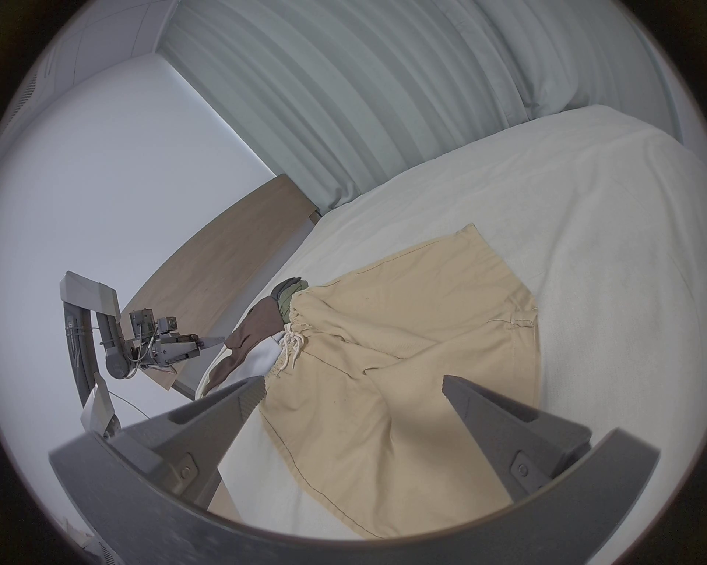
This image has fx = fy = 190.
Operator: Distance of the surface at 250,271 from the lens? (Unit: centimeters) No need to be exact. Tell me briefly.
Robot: 102 centimetres, roughly.
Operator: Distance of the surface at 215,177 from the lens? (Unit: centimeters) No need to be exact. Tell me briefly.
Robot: 99 centimetres, roughly.
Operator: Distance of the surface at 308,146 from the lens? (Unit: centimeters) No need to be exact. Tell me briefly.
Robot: 109 centimetres, roughly.
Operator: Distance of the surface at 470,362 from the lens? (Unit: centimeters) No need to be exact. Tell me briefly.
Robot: 15 centimetres, roughly.
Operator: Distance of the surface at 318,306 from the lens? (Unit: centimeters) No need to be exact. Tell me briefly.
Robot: 37 centimetres, roughly.
